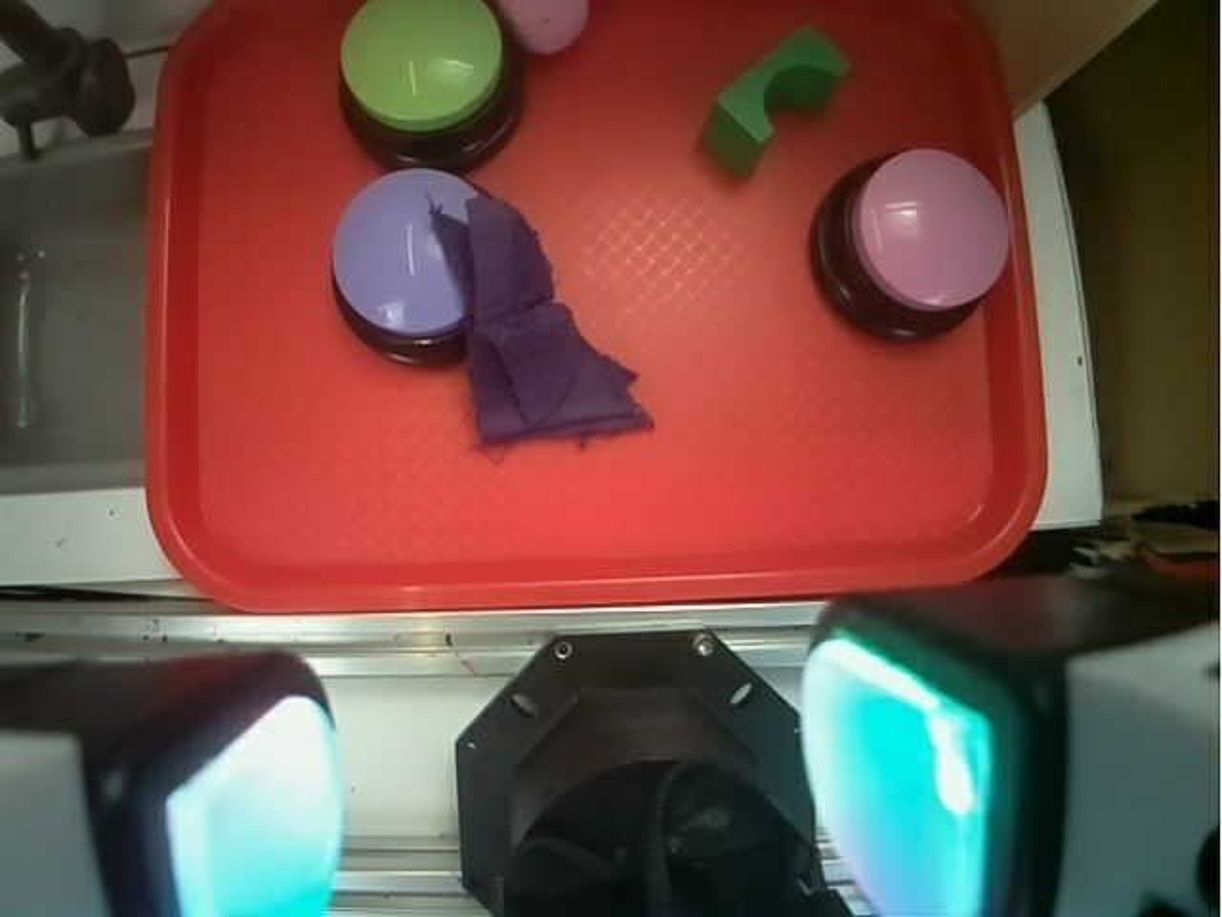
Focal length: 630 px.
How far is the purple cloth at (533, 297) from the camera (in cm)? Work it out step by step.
Actual size ≈ 10.1 cm
Opposite edges: (511, 206), (567, 438)
Size in the image = sqrt((567 - 511)^2 + (438 - 206)^2) = 239 px
Distance from the camera = focal length * actual size / size in the image = 630 * 10.1 / 239 = 26.6 cm
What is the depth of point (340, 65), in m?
0.274
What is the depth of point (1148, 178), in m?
0.272
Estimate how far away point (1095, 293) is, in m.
0.301
